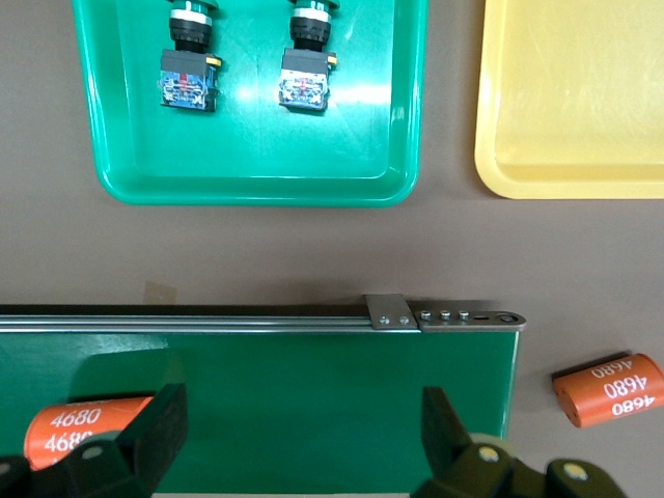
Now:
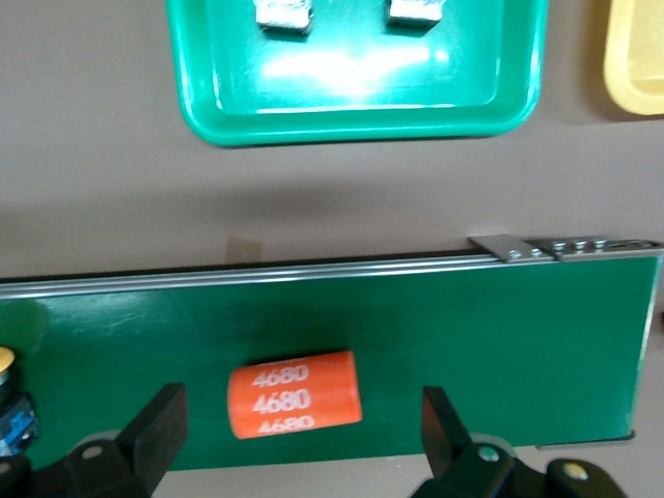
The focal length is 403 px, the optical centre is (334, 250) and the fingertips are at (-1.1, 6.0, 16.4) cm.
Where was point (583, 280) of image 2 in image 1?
[446, 349]
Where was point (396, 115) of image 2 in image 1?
[294, 186]
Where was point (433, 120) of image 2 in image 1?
[326, 193]
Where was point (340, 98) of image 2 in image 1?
[244, 167]
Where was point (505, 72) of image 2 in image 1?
[392, 151]
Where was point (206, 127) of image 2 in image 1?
[120, 190]
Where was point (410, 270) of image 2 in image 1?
[287, 329]
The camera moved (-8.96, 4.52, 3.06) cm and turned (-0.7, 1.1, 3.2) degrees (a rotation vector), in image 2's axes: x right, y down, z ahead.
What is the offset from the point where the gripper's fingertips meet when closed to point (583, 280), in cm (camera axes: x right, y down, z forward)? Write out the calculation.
Same point in image 1: (446, 349)
Lens distortion: small
With the camera's turn undone = (446, 349) rotated by (0.7, -1.1, -3.2) degrees = (443, 337)
Shift in x = 443 - 583 = -140 px
Pixels from centre = 443 - 334 = 109 px
Depth = (focal length × move right - pixels from centre × move ahead) / shift = (403 × (-8.96) - 109 × 3.06) / (-140) = (-3610.88 - 333.54) / (-140) = -3944.42 / (-140) = 28.2 cm
Right of the camera ≈ 17.7 cm
Down from the camera ≈ 2.1 cm
Offset = (right, down, depth) - fingertips = (17.7, 2.1, 28.2) - (-1.1, 6.0, 16.4) = (18.8, -3.9, 11.8) cm
Between the fingers? no
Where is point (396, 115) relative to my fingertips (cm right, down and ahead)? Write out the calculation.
Same point in image 1: (294, 186)
Lens distortion: small
With the camera's turn undone = (294, 186) rotated by (0.7, -1.1, -3.2) degrees = (282, 183)
Shift in x = 282 - 396 = -114 px
Pixels from centre = 282 - 334 = -52 px
Depth = (focal length × move right - pixels from centre × move ahead) / shift = (403 × (-8.96) - (-52) × 3.06) / (-114) = (-3610.88 - (-159.12)) / (-114) = -3451.76 / (-114) = 30.3 cm
Right of the camera = (x - centre x) × depth / focal length = (396 - 334) × 30.3 / 403 = 4.7 cm
Down from the camera = (y - centre y) × depth / focal length = (115 - 250) × 30.3 / 403 = -10.2 cm
Offset = (right, down, depth) - fingertips = (4.7, -10.2, 30.3) - (-1.1, 6.0, 16.4) = (5.8, -16.2, 13.9) cm
Between the fingers? no
